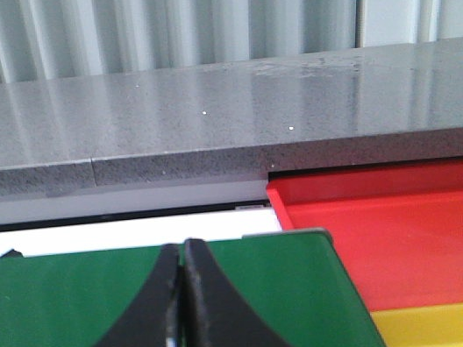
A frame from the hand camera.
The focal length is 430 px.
Depth to the yellow tray at (420, 334), please. Use a full sentence.
The camera sees the yellow tray at (420, 334) at a depth of 0.337 m.
The yellow tray at (420, 334) sits on which side of the fingers, left or right? Use a full sentence.
To reach the yellow tray at (420, 334), the hand has to go right.
Find the gripper-frame vertical offset from the pointing axis to the yellow tray at (420, 334). Use a full sentence.
The gripper's vertical error to the yellow tray at (420, 334), expressed in its own frame, is 0.177 m down.
